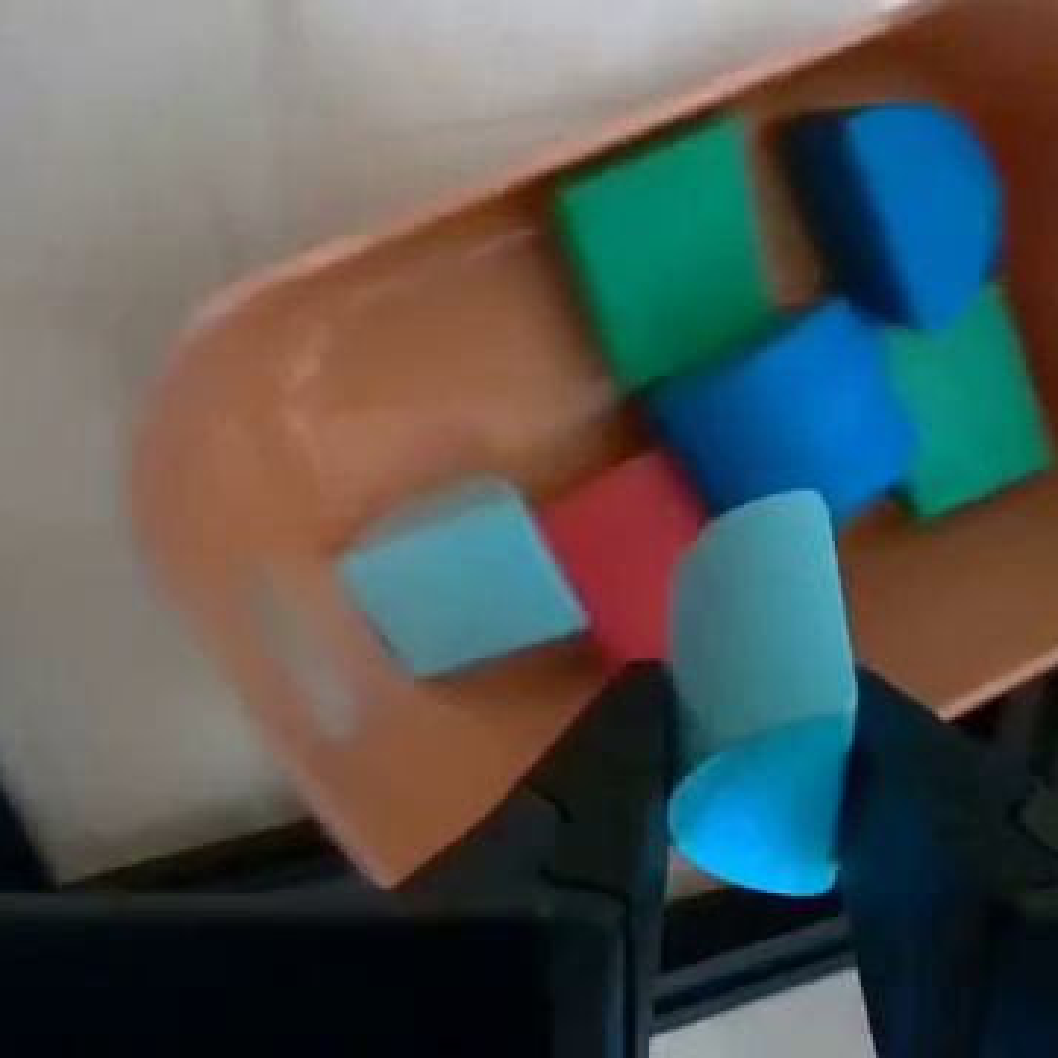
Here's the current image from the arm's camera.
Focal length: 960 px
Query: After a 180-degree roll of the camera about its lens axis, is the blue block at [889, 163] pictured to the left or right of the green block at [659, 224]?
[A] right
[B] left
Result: [B] left
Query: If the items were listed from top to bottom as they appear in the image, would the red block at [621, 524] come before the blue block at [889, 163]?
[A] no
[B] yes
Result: [A] no
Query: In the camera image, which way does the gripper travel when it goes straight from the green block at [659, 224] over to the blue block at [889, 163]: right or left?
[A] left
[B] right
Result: [B] right
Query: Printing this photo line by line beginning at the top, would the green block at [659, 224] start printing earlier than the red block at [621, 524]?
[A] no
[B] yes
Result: [B] yes
